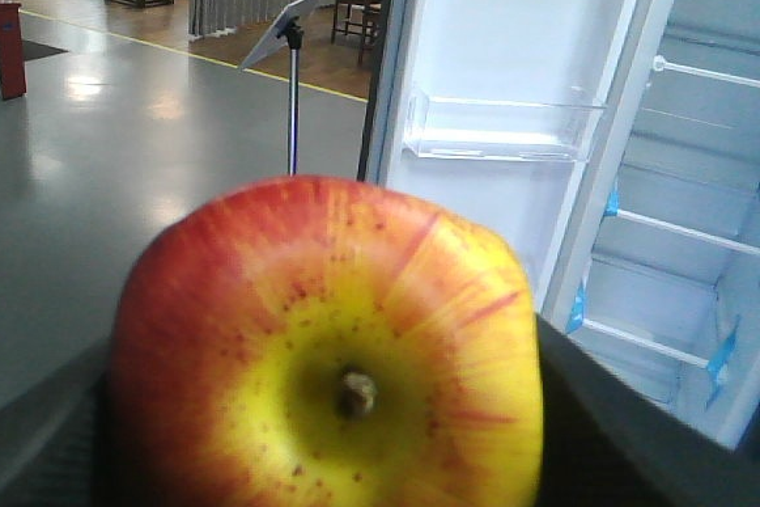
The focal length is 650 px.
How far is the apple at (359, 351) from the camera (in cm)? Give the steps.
True span ≈ 6.1 cm
Opposite edges: (111, 351), (536, 351)
Span in the image = 536 - 111 = 425 px
Depth = focal length * true span / span in the image = 650 * 6.1 / 425 = 9.3 cm
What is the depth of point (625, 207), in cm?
157.6
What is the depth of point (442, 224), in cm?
9.6
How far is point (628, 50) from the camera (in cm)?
95.4
